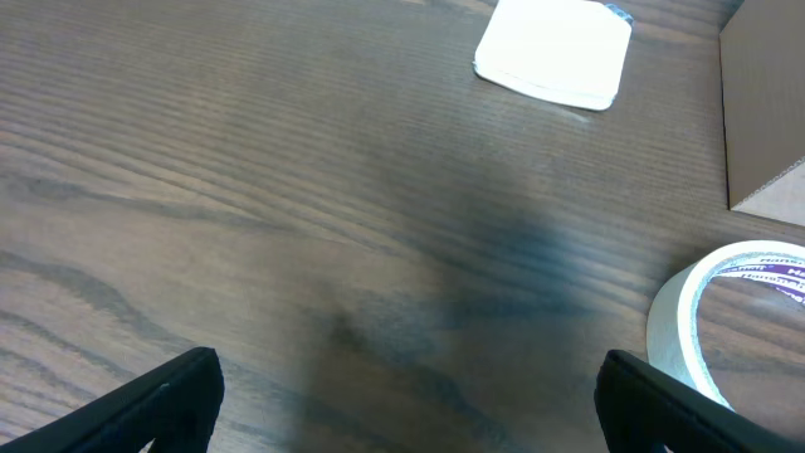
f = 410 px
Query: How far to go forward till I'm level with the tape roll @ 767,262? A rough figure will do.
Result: 3 in
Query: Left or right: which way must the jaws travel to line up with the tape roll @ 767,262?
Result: right
